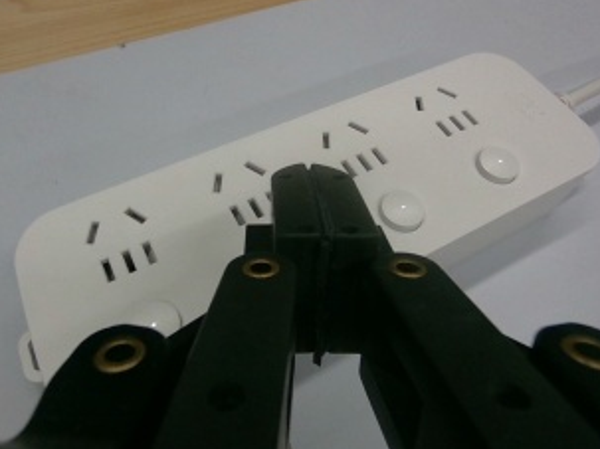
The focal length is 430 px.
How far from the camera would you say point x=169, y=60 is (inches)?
Depth: 8.3in.
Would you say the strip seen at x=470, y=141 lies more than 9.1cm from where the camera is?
yes
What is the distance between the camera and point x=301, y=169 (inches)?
Maybe 4.7in.
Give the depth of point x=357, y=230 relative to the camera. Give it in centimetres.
Somewhere near 8.7cm.
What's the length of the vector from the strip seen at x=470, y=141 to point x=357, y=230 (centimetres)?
roughly 9.2cm
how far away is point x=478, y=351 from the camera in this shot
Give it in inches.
I'd estimate 2.4in.
